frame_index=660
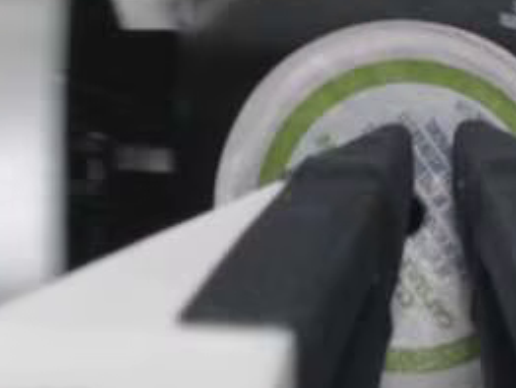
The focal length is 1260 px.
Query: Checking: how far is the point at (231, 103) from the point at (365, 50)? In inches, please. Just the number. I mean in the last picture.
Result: 3.1
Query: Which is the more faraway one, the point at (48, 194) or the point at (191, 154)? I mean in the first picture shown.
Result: point at (191, 154)
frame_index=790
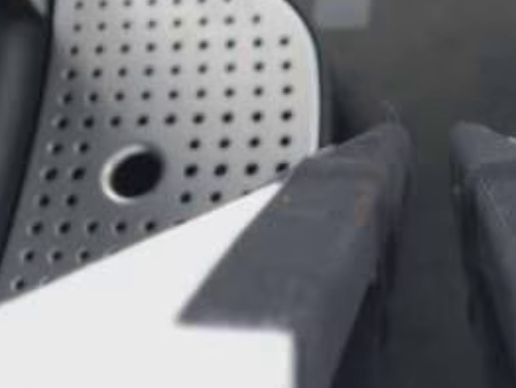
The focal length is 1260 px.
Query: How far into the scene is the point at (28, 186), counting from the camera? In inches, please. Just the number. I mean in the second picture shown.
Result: 16.7
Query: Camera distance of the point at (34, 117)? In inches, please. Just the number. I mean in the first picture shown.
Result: 6.7
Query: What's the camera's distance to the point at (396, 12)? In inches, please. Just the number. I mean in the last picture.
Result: 17.5
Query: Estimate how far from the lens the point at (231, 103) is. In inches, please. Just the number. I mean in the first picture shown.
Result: 8.7
